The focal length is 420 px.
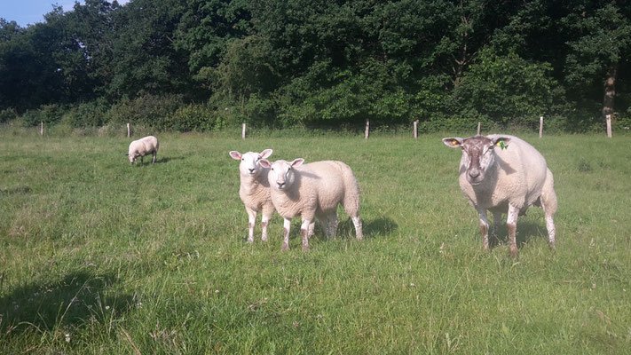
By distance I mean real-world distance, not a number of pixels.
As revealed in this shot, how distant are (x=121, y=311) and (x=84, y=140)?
25825 mm

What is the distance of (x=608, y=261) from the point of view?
18.3 feet

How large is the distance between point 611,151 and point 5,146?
2890 centimetres

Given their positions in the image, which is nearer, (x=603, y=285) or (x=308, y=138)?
(x=603, y=285)

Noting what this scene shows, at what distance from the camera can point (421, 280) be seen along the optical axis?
496 centimetres

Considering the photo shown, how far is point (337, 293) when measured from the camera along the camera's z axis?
461 cm

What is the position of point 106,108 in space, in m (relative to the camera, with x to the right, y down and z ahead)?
(-23.81, -7.85, 48.19)

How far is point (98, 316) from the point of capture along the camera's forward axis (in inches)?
144

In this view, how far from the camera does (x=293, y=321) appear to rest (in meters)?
3.91

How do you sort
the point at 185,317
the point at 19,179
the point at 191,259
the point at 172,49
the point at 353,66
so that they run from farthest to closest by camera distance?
the point at 172,49, the point at 353,66, the point at 19,179, the point at 191,259, the point at 185,317

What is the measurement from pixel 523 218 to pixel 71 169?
14.6 metres

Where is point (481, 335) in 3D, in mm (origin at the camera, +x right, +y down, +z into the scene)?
(1442, 1377, 3668)

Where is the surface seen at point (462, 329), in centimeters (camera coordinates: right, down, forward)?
(131, 135, 374)

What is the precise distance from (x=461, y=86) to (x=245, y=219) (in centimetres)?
2687

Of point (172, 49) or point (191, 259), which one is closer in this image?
point (191, 259)

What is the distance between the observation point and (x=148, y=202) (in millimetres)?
10070

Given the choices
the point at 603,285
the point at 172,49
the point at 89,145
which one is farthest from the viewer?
the point at 172,49

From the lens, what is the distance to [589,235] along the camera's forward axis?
7121mm

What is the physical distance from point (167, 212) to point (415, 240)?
526 centimetres

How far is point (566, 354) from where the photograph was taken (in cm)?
340

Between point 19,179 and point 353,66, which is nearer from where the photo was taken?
point 19,179

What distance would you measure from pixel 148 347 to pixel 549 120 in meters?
32.1

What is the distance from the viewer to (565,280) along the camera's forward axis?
4.96 metres
